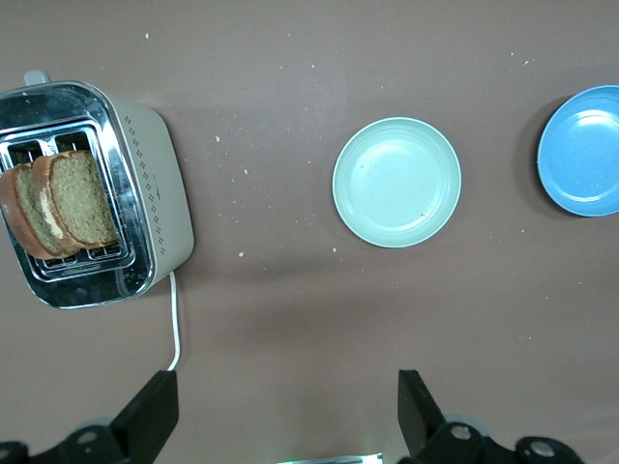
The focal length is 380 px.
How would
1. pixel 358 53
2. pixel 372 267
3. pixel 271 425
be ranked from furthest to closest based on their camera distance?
pixel 271 425 > pixel 372 267 > pixel 358 53

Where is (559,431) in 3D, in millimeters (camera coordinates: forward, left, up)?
(681, -453, -359)

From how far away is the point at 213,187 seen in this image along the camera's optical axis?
1.930 ft

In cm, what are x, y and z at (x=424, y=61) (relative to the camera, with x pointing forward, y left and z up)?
(56.2, -16.8, 26.4)

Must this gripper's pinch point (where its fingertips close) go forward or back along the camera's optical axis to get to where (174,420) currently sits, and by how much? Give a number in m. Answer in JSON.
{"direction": "back", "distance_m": 0.018}

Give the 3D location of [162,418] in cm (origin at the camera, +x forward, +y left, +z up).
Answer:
(13.6, 5.5, -6.7)

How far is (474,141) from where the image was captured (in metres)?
0.58

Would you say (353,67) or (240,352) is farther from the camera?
(240,352)

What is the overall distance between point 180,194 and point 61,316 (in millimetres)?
306

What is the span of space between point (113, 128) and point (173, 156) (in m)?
0.15

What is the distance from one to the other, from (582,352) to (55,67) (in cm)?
97.6

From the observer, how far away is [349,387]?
656 mm

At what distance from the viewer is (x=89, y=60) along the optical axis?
1.809 feet

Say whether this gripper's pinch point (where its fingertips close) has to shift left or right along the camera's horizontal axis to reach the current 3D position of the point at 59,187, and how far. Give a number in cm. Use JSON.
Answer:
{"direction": "left", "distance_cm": 24.5}

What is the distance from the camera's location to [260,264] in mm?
612

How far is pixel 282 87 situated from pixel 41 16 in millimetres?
361

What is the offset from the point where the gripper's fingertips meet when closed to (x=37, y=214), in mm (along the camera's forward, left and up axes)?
(219, 274, 85)

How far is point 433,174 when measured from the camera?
586 mm

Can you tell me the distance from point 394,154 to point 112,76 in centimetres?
44.0

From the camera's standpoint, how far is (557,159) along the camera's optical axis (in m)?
0.58

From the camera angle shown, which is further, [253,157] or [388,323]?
[388,323]

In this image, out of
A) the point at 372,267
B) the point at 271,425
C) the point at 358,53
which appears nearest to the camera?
the point at 358,53

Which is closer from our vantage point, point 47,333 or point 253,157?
point 253,157

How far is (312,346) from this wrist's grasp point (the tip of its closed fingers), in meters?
0.49

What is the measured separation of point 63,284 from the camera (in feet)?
1.40

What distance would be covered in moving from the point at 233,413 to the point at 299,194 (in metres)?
0.40

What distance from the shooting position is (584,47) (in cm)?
56.3
